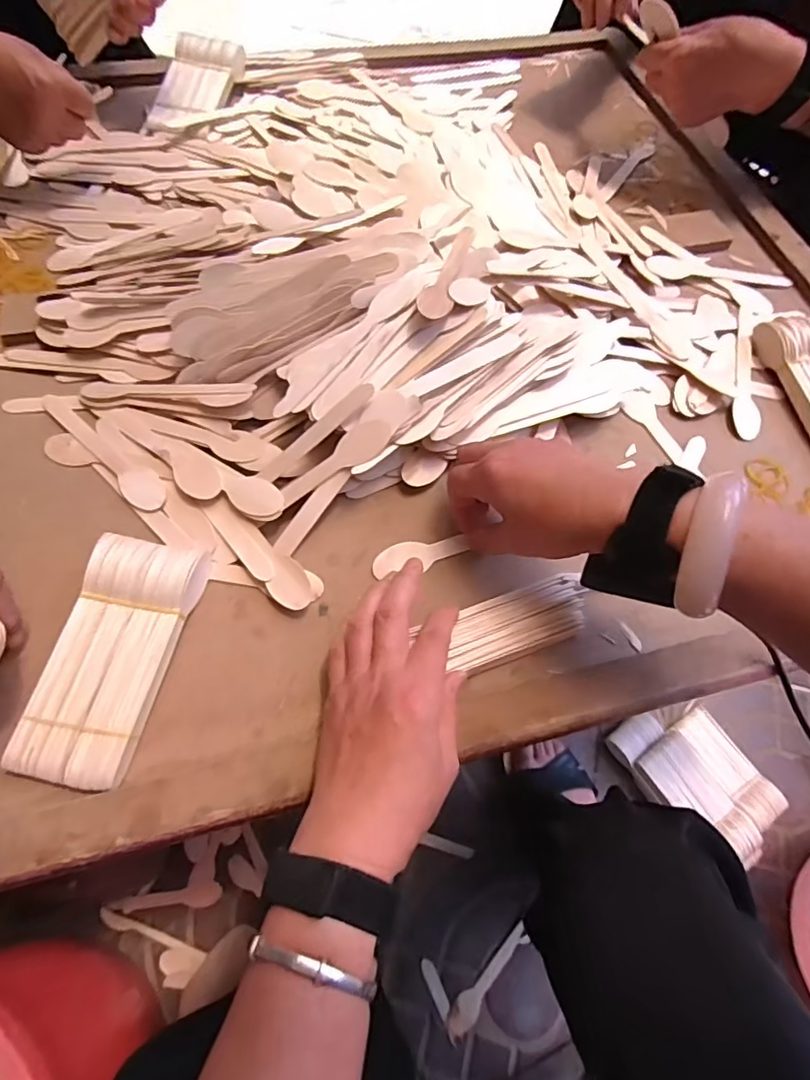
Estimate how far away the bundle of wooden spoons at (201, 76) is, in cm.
64.9
